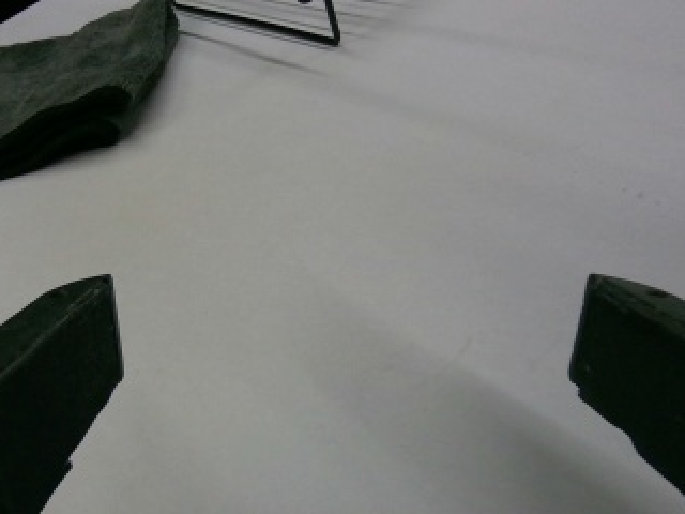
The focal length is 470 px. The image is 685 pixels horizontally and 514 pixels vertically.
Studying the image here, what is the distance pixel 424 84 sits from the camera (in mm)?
234

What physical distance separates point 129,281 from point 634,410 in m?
0.181

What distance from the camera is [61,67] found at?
0.310 m

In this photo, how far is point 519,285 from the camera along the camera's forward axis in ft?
0.509

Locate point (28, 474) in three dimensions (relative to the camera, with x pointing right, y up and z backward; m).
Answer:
(-0.043, -0.030, -0.060)

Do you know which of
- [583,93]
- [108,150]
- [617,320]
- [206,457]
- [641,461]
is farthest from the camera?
[108,150]

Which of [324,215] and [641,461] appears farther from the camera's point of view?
[324,215]

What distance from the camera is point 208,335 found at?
168 millimetres

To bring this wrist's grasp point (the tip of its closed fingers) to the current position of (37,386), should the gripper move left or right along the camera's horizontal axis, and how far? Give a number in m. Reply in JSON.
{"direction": "left", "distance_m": 0.042}

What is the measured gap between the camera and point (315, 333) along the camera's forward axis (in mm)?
160

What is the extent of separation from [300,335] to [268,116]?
13.7 cm

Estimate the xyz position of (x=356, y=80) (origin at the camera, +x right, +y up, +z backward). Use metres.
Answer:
(0.007, 0.095, -0.250)

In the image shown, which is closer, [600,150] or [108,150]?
[600,150]

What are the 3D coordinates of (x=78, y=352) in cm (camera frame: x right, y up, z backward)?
(-4.3, -1.6, -7.2)

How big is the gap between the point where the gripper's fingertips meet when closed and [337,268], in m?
0.062

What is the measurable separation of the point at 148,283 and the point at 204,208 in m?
0.044

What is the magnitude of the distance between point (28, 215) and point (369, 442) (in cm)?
22.5

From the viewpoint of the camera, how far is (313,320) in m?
0.163

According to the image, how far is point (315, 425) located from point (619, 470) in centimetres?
7.8

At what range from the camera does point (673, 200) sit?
0.536ft

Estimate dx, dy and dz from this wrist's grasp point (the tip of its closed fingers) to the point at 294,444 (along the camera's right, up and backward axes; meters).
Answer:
(-0.013, -0.049, -0.025)

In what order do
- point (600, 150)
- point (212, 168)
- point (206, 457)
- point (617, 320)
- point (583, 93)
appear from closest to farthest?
1. point (617, 320)
2. point (206, 457)
3. point (600, 150)
4. point (583, 93)
5. point (212, 168)

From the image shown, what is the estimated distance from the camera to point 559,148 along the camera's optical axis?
18.9 centimetres

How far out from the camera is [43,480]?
6.3cm

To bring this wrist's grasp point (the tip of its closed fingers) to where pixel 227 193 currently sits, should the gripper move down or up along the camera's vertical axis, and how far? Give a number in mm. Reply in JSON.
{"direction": "up", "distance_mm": 36}

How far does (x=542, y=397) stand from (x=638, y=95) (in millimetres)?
138

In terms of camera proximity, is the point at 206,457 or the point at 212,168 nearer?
the point at 206,457
